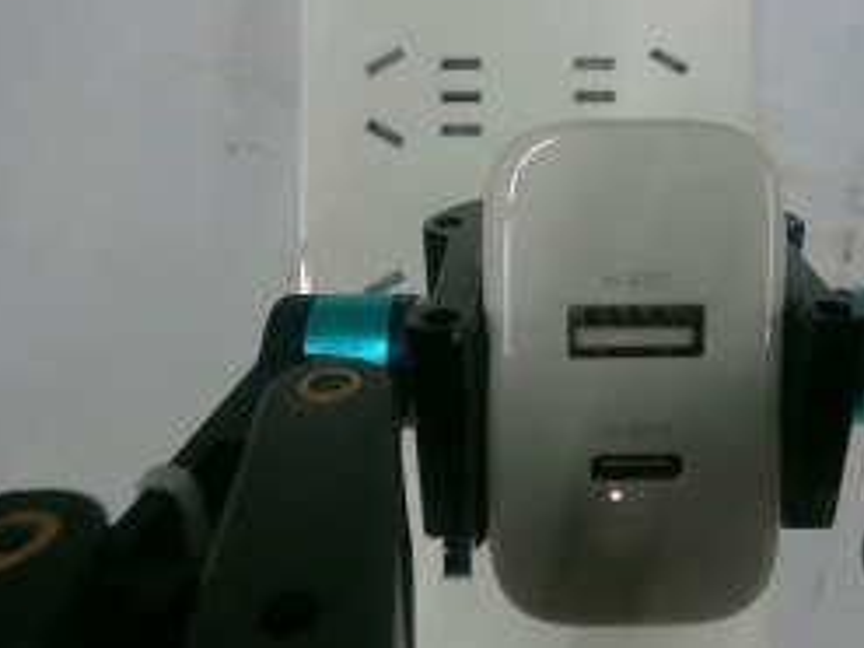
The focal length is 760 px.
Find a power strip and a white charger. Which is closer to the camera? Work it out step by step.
Power strip: at (515, 8), depth ≈ 14.5 cm
White charger: at (631, 204), depth ≈ 8.9 cm
Compare the depths: 8.9 < 14.5
Closer to the camera: white charger
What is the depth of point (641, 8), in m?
0.145
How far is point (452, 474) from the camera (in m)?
0.090
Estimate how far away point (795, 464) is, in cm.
9.1
